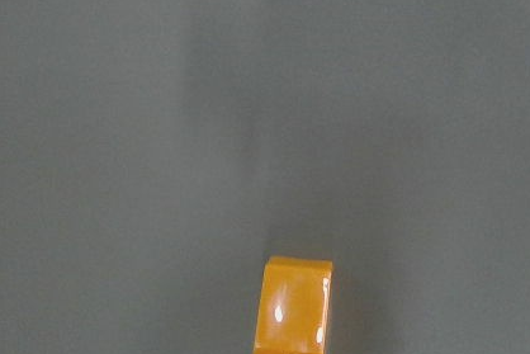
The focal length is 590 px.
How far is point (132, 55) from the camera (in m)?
0.302
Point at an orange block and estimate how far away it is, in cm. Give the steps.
Position in the image: (292, 319)
Edges: (256, 333), (325, 338)
Apparent span = √((325 - 256)² + (338 - 333)²) = 69 px
True span ≈ 3.1 cm
Depth = focal length × true span / apparent span = 590 × 3.1 / 69 = 26.5 cm
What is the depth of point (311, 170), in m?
0.295
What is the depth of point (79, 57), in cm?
30.3
